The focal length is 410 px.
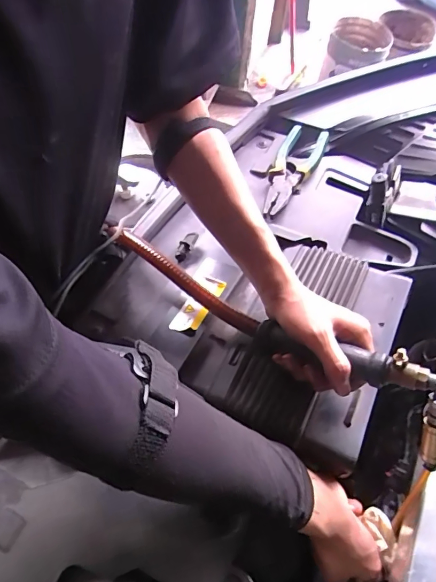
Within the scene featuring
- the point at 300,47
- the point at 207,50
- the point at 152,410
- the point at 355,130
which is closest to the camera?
the point at 152,410

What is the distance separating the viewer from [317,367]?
0.36m

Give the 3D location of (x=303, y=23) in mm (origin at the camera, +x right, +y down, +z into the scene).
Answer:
(416, -1303, 2013)

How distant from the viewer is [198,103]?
40.0cm

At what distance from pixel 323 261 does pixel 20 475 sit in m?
0.39

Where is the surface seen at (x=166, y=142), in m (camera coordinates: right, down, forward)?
(-0.051, -0.146, 0.405)

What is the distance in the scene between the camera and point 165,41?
0.33m

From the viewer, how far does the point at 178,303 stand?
47.2 cm

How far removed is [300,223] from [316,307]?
187 millimetres

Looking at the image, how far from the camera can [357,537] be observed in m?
0.35

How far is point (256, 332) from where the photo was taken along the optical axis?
1.333 ft

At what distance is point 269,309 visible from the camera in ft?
1.32

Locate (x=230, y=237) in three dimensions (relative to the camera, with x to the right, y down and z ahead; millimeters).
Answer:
(12, -53, 409)

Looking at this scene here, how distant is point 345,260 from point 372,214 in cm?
9.2

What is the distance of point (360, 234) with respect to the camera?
544 mm

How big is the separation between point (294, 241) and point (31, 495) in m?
0.39

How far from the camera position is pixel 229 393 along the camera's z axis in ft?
1.30

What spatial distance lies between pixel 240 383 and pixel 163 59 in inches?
11.55

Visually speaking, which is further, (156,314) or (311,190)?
(311,190)

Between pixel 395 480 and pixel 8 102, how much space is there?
1.650 feet

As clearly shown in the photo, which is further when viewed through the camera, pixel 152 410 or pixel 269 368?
pixel 269 368

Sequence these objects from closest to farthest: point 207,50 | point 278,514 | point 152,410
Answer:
point 152,410, point 278,514, point 207,50
